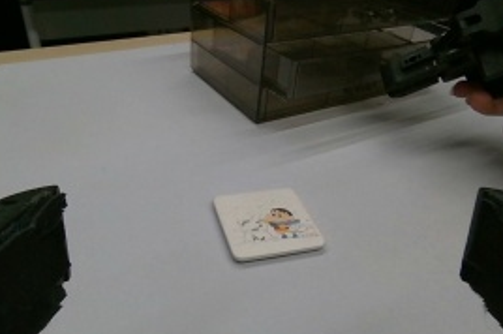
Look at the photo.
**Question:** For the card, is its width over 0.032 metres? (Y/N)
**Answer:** Y.

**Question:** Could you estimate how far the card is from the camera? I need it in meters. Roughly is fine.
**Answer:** 0.25 metres.

